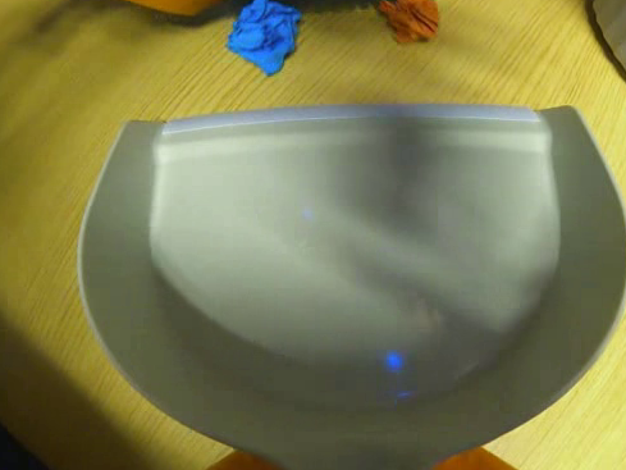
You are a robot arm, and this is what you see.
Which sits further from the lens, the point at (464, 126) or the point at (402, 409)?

point at (464, 126)

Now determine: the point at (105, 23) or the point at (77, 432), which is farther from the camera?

point at (105, 23)

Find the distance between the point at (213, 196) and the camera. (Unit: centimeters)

17.8

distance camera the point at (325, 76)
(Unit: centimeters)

19.9

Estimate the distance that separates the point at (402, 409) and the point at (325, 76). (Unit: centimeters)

18.1

